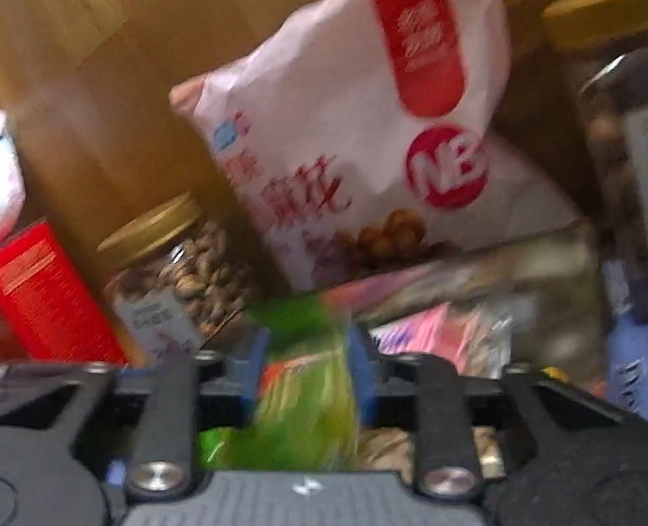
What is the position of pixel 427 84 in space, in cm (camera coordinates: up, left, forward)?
(8.9, -5.3, 23.4)

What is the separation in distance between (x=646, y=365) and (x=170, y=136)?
1.226 feet

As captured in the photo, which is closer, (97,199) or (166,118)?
(166,118)

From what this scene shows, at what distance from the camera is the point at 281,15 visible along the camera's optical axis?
308mm

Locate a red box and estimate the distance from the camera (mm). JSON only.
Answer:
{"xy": [45, 302], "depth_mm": 441}

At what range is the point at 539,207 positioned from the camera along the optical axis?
0.775 ft

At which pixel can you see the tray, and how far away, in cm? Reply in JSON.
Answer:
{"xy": [548, 270], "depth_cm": 17.6}

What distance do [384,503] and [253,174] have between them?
27.0 cm

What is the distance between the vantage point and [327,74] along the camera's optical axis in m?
0.254

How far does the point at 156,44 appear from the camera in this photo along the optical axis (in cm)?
34.5

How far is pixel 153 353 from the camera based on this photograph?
380 mm

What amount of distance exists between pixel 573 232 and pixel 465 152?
70mm

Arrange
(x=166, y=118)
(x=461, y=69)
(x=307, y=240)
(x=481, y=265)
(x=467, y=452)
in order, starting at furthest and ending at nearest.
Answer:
(x=166, y=118) > (x=307, y=240) > (x=461, y=69) > (x=481, y=265) > (x=467, y=452)

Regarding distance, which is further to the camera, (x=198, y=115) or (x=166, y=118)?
(x=166, y=118)

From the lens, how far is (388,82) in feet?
0.802

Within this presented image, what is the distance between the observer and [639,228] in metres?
0.199

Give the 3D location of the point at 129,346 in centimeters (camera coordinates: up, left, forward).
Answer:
(-9.7, 21.6, 51.9)

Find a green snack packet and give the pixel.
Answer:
[309, 389]

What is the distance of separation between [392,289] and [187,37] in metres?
0.251

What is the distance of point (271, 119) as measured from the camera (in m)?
0.277
